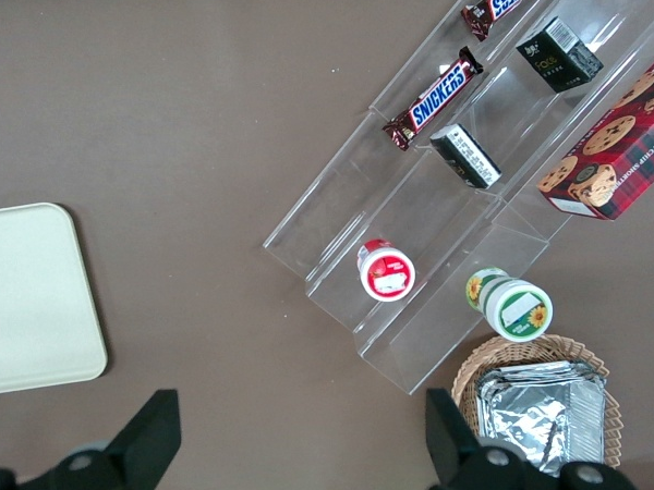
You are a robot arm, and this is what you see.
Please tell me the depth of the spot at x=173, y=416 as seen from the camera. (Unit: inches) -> Maybe 5.4 inches.
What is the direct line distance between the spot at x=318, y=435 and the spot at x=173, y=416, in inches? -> Somewhere around 22.9 inches.
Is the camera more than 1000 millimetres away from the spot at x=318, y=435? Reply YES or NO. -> NO
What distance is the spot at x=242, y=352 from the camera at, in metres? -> About 0.638 metres from the camera.
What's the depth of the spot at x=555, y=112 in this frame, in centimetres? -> Somewhere near 56.6 centimetres.
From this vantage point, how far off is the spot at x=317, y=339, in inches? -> The camera is 25.0 inches from the spot at x=317, y=339.
